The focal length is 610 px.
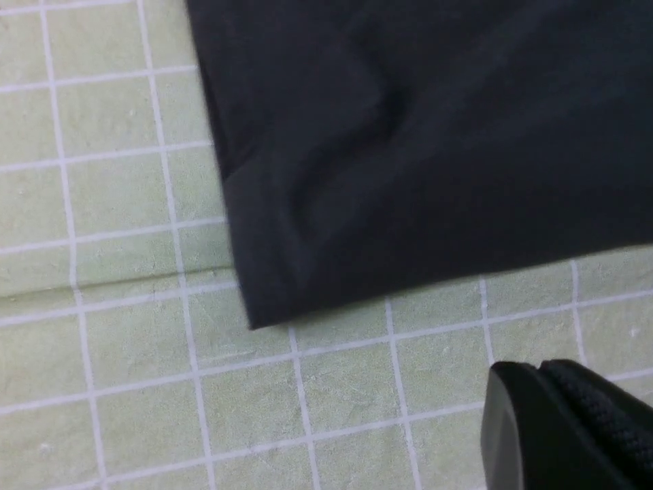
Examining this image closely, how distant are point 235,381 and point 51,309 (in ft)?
0.302

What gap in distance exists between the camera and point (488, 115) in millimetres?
319

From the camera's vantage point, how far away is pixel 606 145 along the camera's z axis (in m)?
0.333

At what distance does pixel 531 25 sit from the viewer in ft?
1.101

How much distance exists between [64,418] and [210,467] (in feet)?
0.231

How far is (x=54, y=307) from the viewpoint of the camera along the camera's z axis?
282 millimetres

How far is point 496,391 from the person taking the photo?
110 millimetres

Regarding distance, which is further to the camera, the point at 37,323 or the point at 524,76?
the point at 524,76

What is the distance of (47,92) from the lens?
0.970ft

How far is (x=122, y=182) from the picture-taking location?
0.967ft

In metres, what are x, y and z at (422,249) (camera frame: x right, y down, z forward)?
(0.047, 0.002, 0.305)

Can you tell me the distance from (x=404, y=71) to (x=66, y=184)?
0.578 ft

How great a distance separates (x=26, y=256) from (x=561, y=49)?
0.953 feet

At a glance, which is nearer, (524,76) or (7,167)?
(7,167)

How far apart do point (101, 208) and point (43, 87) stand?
6.6cm

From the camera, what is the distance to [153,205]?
29.5cm

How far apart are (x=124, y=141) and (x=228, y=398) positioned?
13.4cm

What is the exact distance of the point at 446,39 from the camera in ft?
1.063

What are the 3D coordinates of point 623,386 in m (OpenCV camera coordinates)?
(0.151, 0.072, 0.321)

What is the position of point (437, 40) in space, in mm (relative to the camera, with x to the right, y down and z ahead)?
(57, -106, 323)
